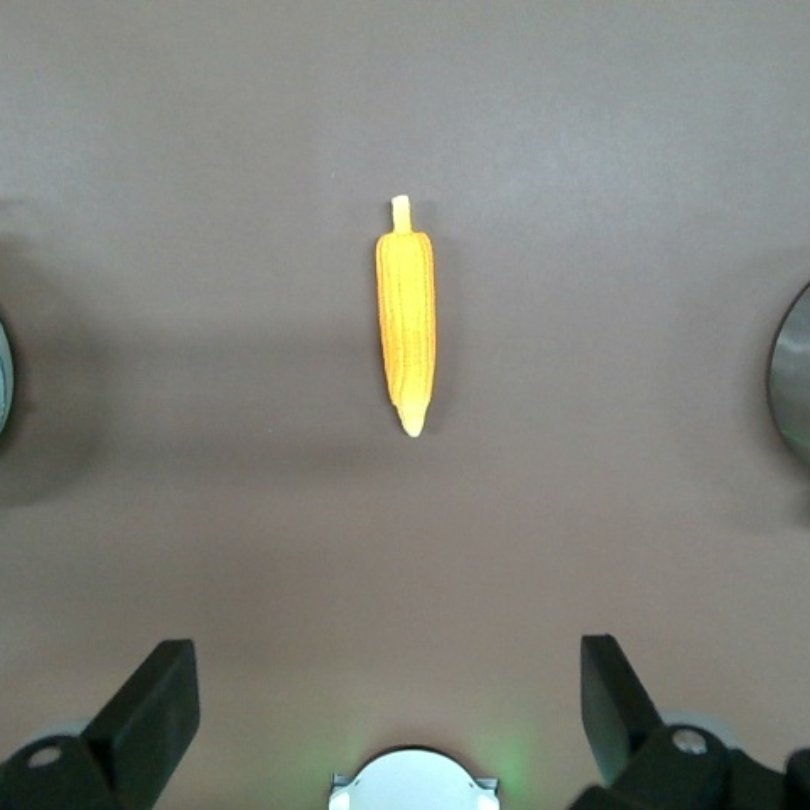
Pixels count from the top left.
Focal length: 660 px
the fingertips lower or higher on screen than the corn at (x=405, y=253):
lower
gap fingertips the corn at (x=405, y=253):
422 mm
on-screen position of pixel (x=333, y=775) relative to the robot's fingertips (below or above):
below
